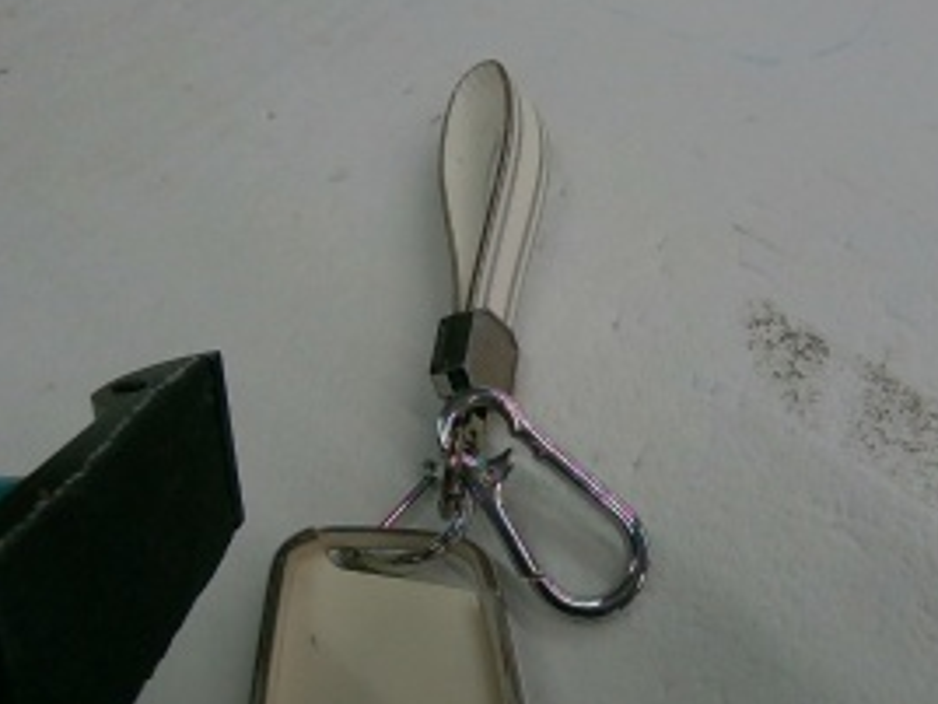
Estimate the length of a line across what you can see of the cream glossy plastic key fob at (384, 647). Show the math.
Real size ≈ 3.8 cm
Edge pixels: (260, 647), (512, 647)
Apparent size = 512 - 260 = 252 px
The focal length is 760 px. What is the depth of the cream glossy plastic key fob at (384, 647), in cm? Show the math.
Depth = focal length * real size / apparent size = 760 * 3.8 / 252 = 11.5 cm
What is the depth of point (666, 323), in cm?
16.7
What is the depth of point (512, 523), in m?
0.139
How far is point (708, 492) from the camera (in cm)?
14.4
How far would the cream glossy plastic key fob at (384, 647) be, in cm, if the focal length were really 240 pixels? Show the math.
Depth = focal length * real size / apparent size = 240 * 3.8 / 252 = 3.6 cm
